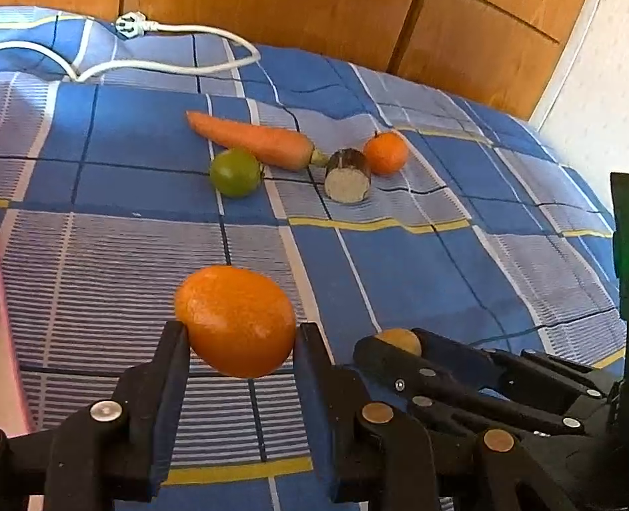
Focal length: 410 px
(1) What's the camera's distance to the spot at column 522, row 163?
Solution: Estimated at 50.8 centimetres.
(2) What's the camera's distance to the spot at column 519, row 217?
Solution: Estimated at 40.0 centimetres.
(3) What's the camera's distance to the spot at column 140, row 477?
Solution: Estimated at 6.3 centimetres.
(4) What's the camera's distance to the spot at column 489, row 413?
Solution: Estimated at 12.6 centimetres.
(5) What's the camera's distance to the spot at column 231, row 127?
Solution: Estimated at 30.1 centimetres.
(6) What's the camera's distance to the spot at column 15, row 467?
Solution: Estimated at 5.7 centimetres.
